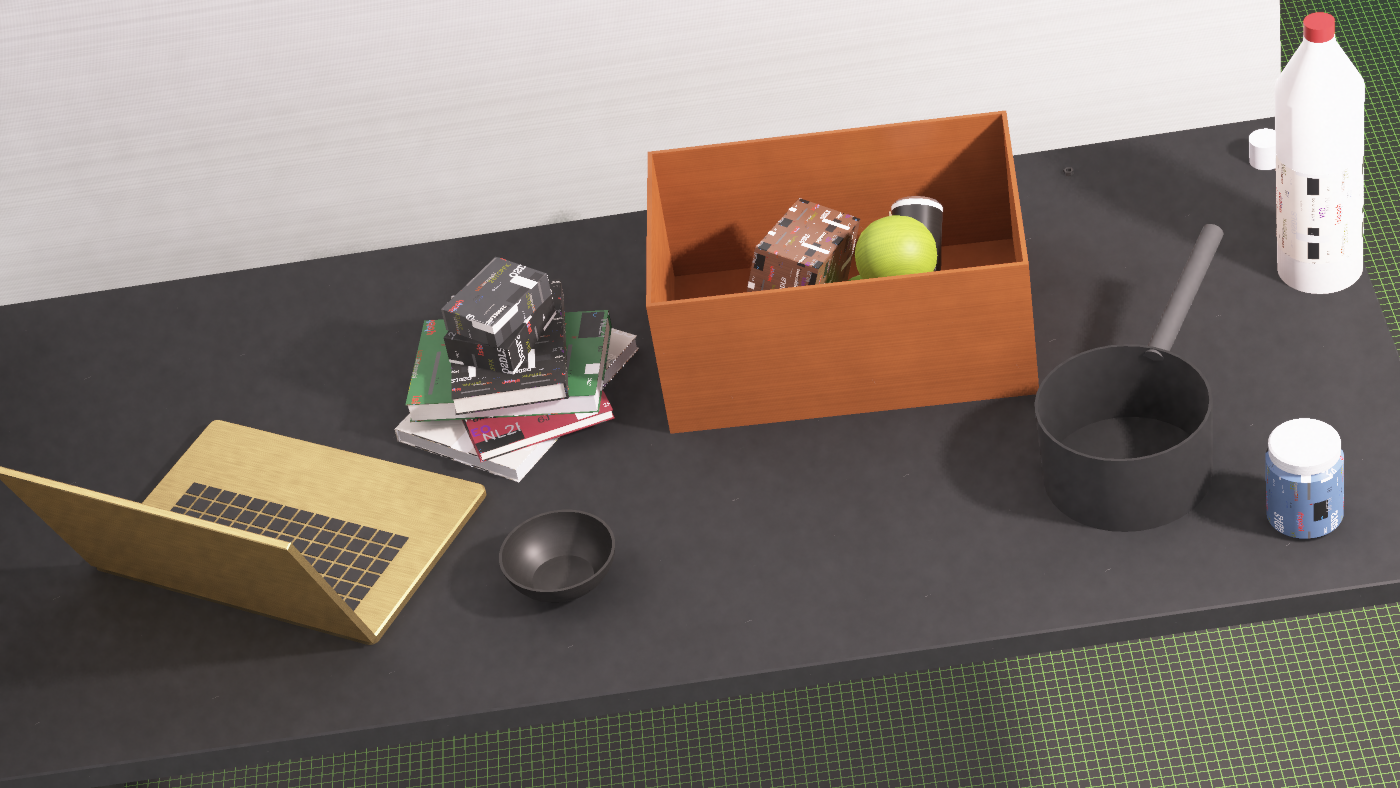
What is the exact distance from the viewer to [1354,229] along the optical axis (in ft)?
10.180

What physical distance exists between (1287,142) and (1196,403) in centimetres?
29.1

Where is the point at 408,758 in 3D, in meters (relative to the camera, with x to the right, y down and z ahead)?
(-0.371, 0.464, 3.856)

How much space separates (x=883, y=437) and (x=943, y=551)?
181 mm

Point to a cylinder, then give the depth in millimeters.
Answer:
(1262, 149), 3295 millimeters

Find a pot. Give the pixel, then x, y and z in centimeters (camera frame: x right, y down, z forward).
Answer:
(1131, 422), at (43.2, 2.9, 302.8)

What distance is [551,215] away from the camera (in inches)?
143.76

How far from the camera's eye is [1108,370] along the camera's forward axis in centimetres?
299.8

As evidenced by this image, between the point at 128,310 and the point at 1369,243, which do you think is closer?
the point at 128,310

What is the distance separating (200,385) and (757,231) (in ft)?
2.054

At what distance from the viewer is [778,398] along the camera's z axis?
3.087 meters

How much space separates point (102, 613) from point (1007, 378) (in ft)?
3.085

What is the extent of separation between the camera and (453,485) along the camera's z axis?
3.084 metres

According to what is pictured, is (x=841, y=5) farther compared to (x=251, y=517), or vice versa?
(x=841, y=5)

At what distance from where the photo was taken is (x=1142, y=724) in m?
3.730

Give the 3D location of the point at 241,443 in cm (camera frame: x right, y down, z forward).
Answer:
(-48.1, 5.2, 318.0)

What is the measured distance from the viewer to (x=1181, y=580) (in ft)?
9.379

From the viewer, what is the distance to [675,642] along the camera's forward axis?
2888mm

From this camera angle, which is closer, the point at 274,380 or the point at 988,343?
the point at 988,343
